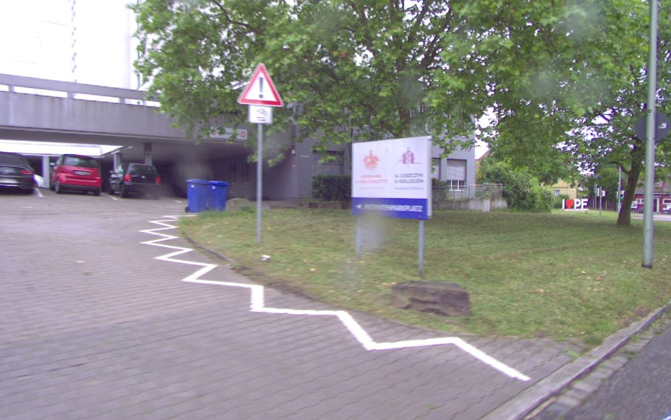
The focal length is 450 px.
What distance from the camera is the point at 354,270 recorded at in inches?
265

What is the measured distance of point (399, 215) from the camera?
7174mm

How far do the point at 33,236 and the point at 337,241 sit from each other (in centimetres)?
577

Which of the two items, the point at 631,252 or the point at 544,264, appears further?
the point at 631,252

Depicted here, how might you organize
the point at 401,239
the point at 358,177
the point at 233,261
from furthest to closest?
1. the point at 401,239
2. the point at 358,177
3. the point at 233,261

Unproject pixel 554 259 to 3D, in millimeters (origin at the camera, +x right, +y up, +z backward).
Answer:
(4461, -977, -9424)

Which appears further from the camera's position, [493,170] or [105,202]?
[493,170]

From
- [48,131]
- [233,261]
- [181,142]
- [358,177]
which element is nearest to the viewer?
[233,261]

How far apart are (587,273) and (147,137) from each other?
61.0ft

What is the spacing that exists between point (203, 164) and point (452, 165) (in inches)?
768

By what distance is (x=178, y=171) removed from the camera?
39320 mm

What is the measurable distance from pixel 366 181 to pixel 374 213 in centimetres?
53

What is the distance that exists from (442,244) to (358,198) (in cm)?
341

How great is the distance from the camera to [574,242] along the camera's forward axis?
523 inches

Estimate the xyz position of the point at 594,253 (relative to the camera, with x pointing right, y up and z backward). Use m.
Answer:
(6.11, -0.98, -10.92)

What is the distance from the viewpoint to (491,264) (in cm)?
842

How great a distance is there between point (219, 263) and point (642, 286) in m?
6.73

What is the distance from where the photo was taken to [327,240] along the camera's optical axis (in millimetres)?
9483

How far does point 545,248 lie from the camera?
11.3m

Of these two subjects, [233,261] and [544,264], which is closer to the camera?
[233,261]

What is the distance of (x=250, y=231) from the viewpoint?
963cm

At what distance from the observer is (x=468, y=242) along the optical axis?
11.0m

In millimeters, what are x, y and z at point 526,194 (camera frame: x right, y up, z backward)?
(15164, 1210, -36545)
